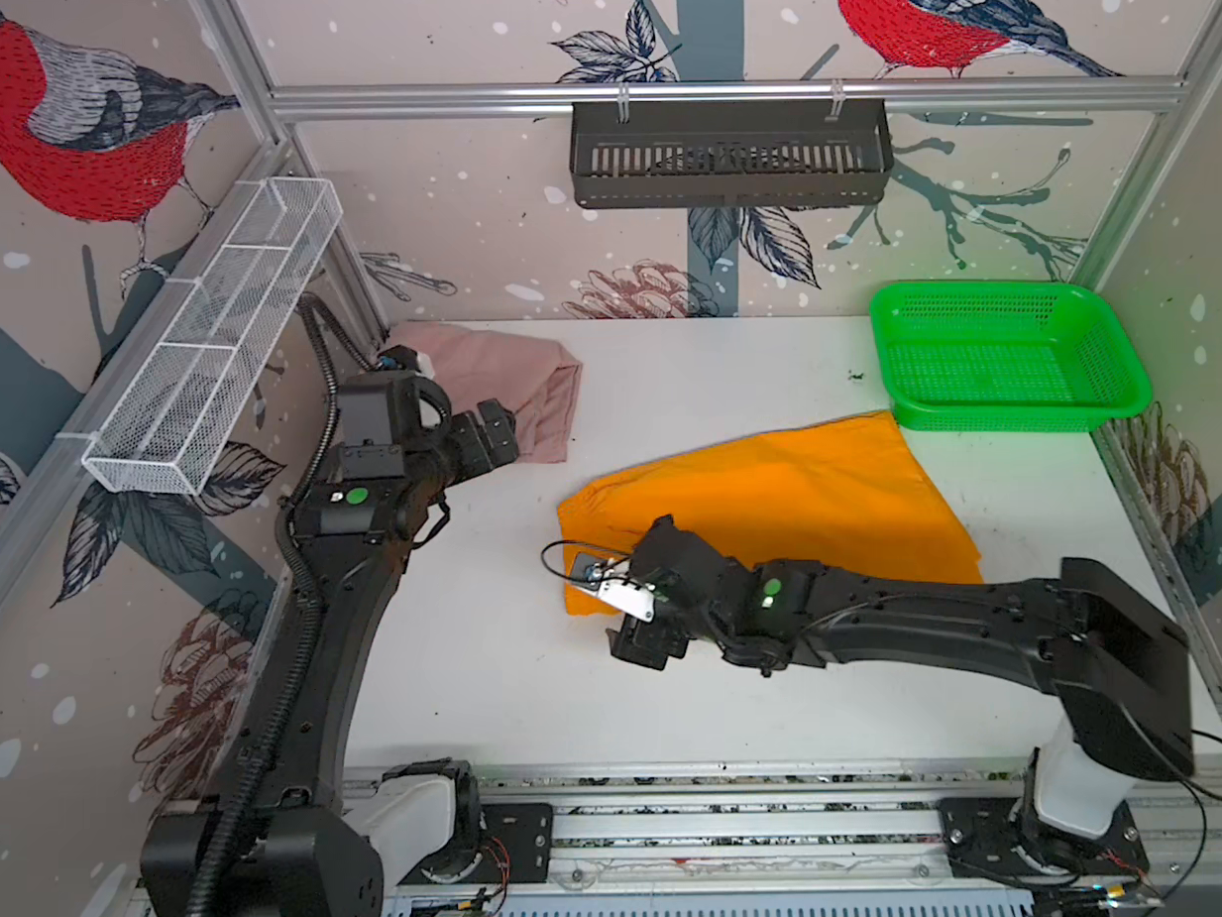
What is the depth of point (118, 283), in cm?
73.2
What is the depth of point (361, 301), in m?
1.188
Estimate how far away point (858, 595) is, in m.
0.553
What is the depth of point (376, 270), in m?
1.181
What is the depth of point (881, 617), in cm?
53.0
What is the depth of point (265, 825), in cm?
38.4
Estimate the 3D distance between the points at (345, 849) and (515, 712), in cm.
44.0
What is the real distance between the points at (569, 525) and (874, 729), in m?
0.444
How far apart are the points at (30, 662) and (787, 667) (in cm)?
65.6
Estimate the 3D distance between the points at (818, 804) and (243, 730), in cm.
59.5
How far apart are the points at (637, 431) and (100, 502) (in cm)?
62.2
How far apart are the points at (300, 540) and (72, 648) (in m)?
0.349
